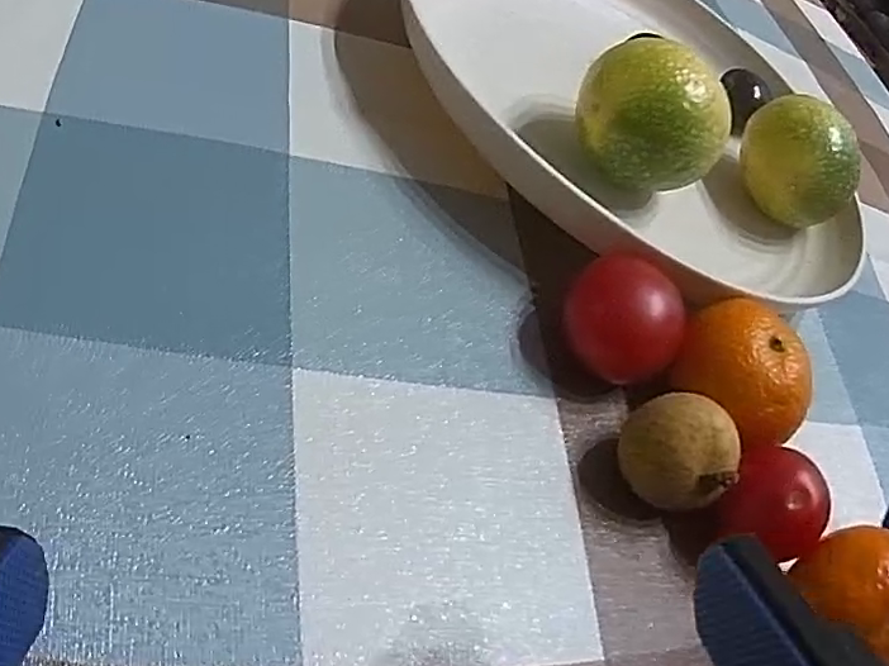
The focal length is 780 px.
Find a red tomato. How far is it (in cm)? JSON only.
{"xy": [627, 313], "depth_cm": 21.8}
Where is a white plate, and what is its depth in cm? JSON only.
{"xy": [514, 4], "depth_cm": 35.0}
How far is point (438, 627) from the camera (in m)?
0.175
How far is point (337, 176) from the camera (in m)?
0.250
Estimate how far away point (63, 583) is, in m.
0.151
